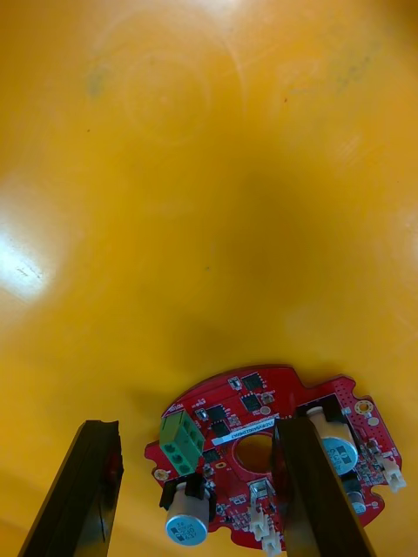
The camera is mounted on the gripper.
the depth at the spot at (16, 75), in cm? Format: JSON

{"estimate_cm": 8.3}

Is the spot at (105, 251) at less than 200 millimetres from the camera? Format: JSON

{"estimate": true}

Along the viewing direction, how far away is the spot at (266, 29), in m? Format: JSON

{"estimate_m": 0.076}

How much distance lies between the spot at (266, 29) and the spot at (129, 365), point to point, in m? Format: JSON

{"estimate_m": 0.107}

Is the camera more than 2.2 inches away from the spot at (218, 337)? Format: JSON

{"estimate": true}

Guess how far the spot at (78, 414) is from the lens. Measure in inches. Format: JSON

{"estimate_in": 5.3}

